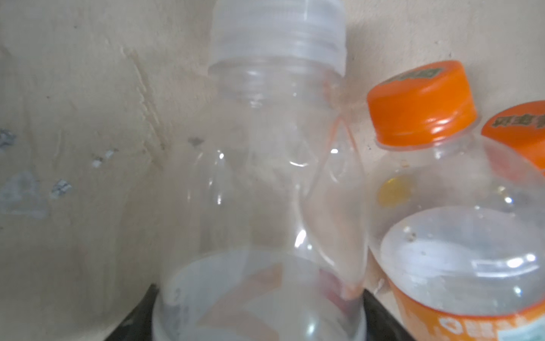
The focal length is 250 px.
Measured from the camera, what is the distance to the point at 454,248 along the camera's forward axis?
0.09 m

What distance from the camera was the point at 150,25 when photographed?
8.8 centimetres

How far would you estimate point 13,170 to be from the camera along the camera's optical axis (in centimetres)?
8.5

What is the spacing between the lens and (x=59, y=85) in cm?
8.4

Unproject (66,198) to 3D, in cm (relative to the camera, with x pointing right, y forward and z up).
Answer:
(-7.7, 9.2, -1.0)

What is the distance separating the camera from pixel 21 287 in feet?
0.31

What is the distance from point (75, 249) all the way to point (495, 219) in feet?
0.48

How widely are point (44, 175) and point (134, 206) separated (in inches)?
1.26

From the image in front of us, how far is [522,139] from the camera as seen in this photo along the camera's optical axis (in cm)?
10.8

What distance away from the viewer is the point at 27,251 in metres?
0.09

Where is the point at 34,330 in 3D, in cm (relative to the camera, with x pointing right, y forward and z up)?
(-9.3, 9.8, -5.8)

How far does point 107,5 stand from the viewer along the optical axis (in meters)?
0.08

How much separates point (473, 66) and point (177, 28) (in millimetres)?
147

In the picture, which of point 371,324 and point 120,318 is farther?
point 120,318

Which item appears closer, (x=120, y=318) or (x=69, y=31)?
(x=69, y=31)

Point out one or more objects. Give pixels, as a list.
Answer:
- white-labelled bottle [264, 191]
